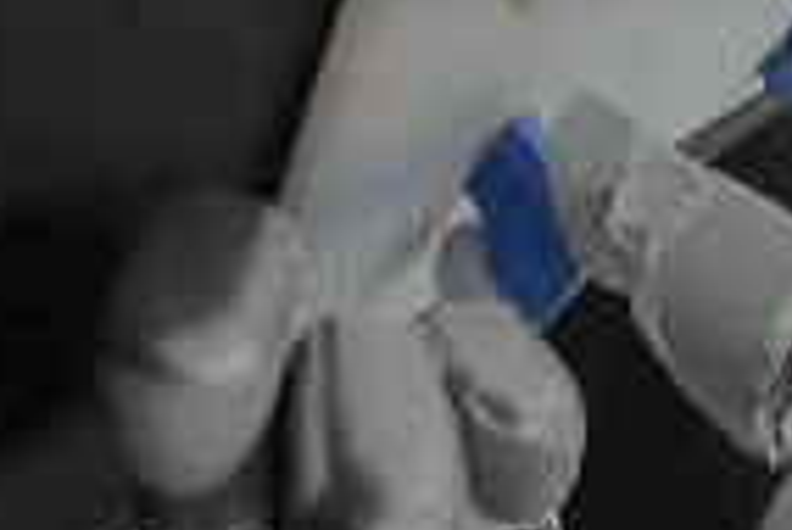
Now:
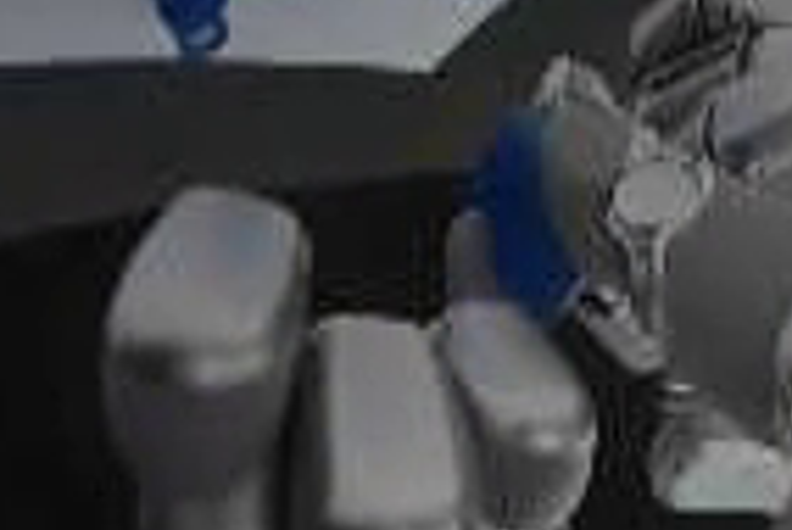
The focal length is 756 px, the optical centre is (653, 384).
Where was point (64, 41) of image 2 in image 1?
[692, 123]
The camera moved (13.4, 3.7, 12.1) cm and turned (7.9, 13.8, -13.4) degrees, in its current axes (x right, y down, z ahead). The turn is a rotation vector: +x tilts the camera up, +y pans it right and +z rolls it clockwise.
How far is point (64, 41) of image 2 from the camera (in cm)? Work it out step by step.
Match in image 1: (692, 123)
Lens distortion: too large to triangulate
Depth: about 17.5 cm
